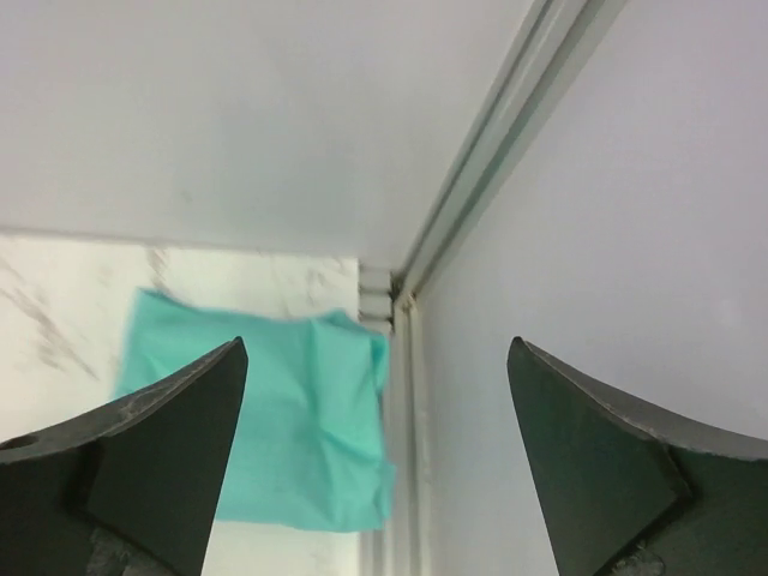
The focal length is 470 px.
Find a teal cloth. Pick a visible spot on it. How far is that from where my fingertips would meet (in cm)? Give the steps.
Where the fingertips would meet: pixel (375, 354), depth ~ 14.9 cm
Teal cloth: pixel (310, 468), depth ~ 37.4 cm
Forward = object depth - fingertip depth = 37.4 - 14.9 = 22.5 cm
Right of the fingertips ~ -5.5 cm
Down from the fingertips ~ 12.3 cm
Straight-line distance = sqrt(forward**2 + right**2 + down**2) = sqrt(22.5**2 + (-5.5)**2 + 12.3**2) = 26.2 cm
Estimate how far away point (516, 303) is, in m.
0.294
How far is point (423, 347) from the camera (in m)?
0.492
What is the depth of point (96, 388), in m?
0.394
